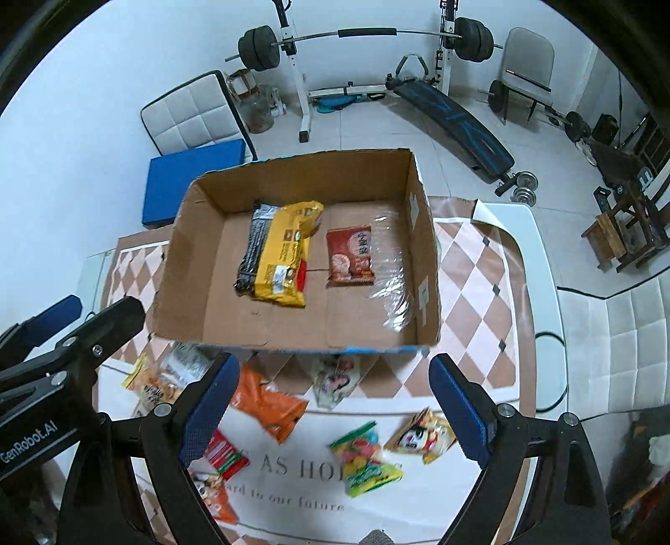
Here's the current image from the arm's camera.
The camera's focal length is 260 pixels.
[INFO] distance camera to the surface at (258, 186) (m): 0.380
[INFO] estimated depth of the surface at (135, 401) (m): 0.371
[INFO] the surface at (258, 186) to the surface at (258, 192) straight line (m): 0.016
[INFO] camera depth of the surface at (186, 96) (m): 0.661
